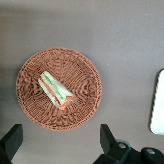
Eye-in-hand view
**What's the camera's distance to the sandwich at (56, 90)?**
42.0 cm

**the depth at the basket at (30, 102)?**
48.0 cm

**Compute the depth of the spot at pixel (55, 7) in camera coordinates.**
45.0 cm

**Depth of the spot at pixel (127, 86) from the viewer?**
51.6 cm

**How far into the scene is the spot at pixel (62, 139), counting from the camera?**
54.5 cm

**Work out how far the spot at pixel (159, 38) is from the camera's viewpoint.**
48.9 cm

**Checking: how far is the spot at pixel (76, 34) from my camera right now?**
47.0 cm

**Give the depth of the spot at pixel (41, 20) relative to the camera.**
45.5 cm

